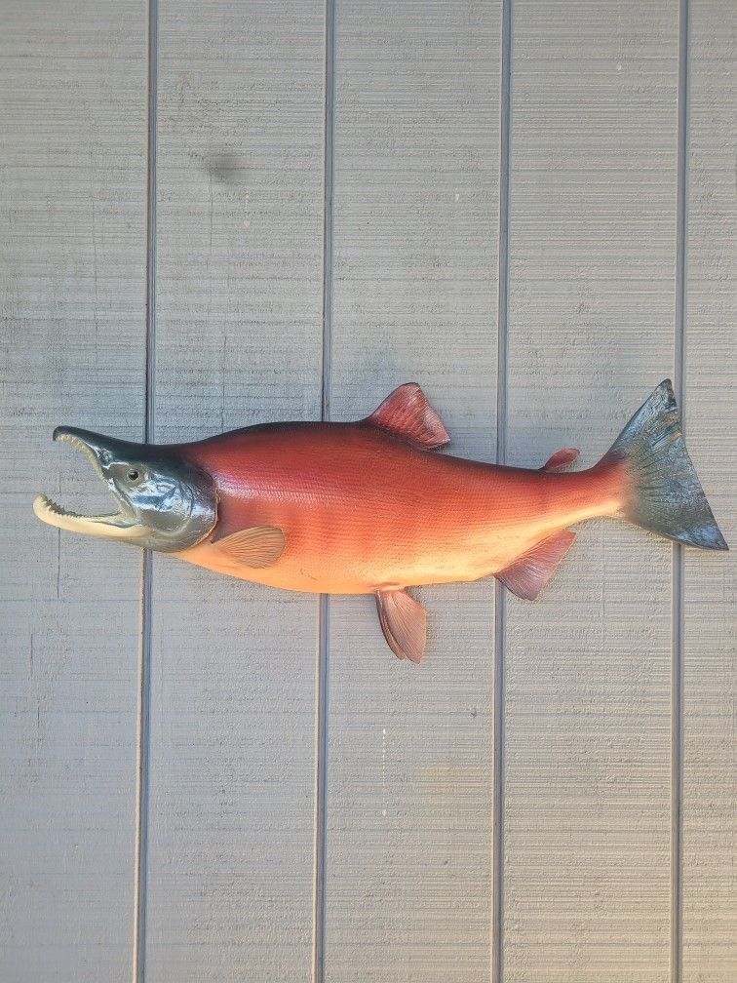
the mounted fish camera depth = 4.1 ft.
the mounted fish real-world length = 2.5 ft.
